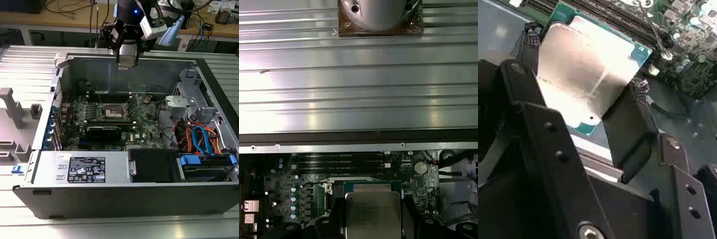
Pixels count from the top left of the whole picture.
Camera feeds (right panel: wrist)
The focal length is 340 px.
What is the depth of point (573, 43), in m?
0.148
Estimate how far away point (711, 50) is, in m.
0.330
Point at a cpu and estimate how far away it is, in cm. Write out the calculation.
Pixel: (582, 66)
Edge pixels: (541, 43), (619, 94)
Apparent size = sqrt((619 - 541)**2 + (94 - 43)**2) = 93 px
Actual size ~ 4.3 cm
Distance = focal length * actual size / apparent size = 340 * 4.3 / 93 = 15.7 cm
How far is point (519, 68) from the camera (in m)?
0.116
